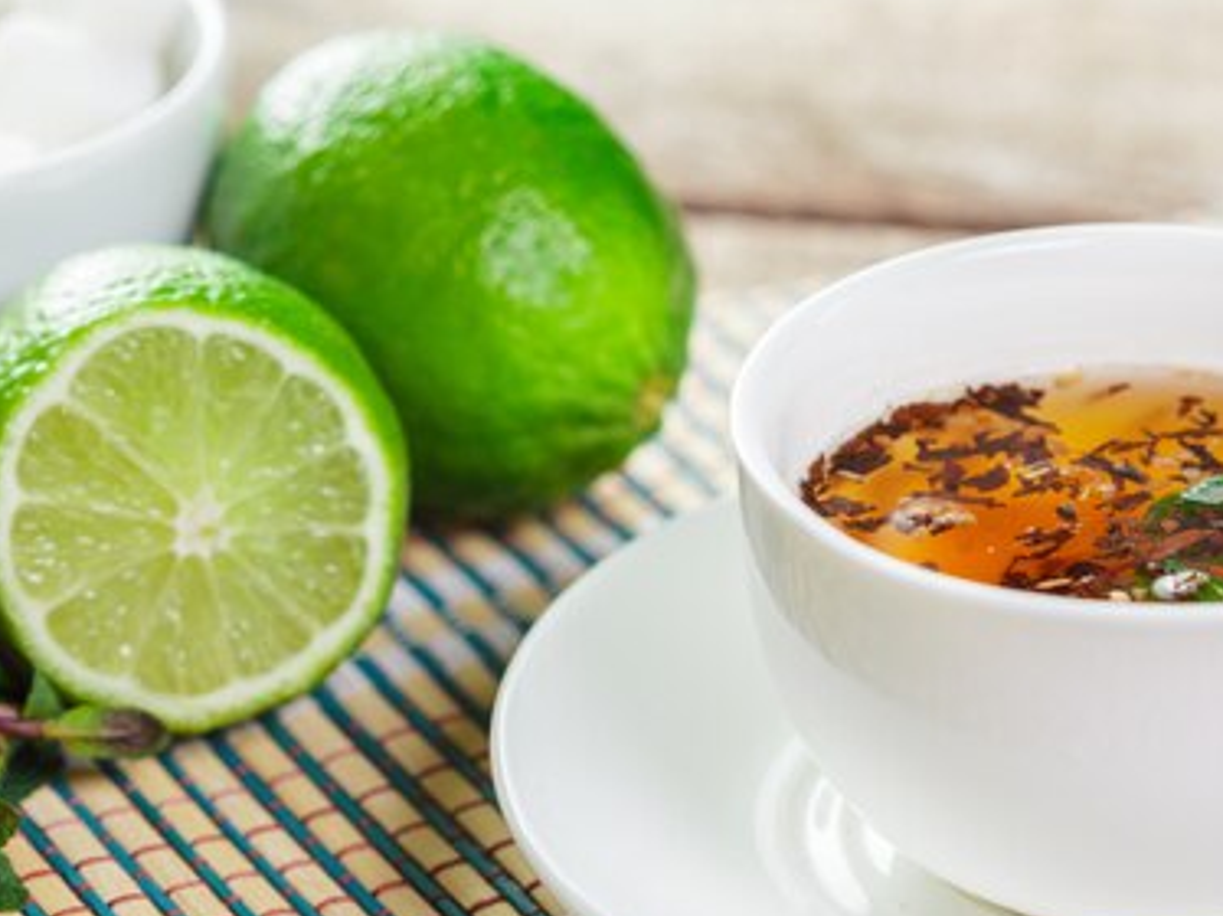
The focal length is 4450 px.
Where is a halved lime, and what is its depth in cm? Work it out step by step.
Pixel: (174, 482)
Endpoints: (37, 286), (312, 685)
Span in the image = √((312 − 37)² + (685 − 286)²) = 485 px
Actual span ≈ 5.4 cm
Depth = focal length × actual span ÷ span in the image = 4450 × 5.4 ÷ 485 = 49.5 cm
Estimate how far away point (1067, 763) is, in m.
0.423
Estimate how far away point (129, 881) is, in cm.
47.7
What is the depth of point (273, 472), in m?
0.501
